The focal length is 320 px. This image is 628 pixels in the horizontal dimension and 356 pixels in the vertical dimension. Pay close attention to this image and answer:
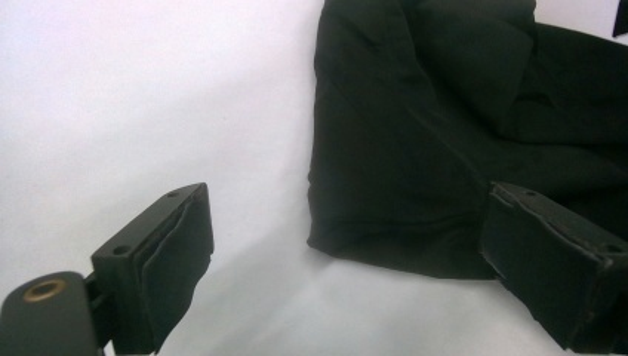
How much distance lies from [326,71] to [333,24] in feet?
0.124

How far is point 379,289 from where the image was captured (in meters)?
0.136

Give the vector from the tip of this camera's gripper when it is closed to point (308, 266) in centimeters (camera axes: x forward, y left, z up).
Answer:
(2.4, 1.2, -3.1)

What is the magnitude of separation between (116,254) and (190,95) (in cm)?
12.5

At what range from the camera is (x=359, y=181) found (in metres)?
0.143

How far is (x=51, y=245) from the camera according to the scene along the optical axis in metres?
0.125

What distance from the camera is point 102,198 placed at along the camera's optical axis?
0.137m

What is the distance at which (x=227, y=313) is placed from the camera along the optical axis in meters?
0.124

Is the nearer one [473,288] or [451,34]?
[473,288]

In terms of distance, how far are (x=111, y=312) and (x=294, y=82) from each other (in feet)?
0.490

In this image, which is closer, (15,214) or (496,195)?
(496,195)

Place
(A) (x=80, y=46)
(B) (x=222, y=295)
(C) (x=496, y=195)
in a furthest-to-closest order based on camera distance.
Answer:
(A) (x=80, y=46) → (B) (x=222, y=295) → (C) (x=496, y=195)

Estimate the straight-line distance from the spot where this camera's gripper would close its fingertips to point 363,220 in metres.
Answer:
0.022

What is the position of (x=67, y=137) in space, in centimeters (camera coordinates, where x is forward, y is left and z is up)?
(14.8, 11.4, 1.9)

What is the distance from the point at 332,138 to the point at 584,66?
0.607 ft

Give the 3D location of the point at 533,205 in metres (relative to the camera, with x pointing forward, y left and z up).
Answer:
(0.069, -0.048, -0.006)

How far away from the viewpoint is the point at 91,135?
150mm

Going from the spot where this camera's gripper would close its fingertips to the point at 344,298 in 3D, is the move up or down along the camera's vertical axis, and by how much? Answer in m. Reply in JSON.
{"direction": "down", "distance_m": 0.044}

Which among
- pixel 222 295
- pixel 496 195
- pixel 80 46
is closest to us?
pixel 496 195

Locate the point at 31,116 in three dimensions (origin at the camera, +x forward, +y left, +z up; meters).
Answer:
(0.150, 0.132, 0.029)

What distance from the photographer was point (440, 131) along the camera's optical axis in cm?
16.8

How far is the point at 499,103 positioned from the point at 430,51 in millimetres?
51

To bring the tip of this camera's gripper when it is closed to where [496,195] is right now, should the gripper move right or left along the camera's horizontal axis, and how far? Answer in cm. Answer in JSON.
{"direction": "right", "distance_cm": 3.4}

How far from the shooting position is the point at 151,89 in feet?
0.548

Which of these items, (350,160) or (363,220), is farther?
(350,160)

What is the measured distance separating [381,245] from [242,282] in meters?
0.058

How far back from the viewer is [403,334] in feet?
0.425
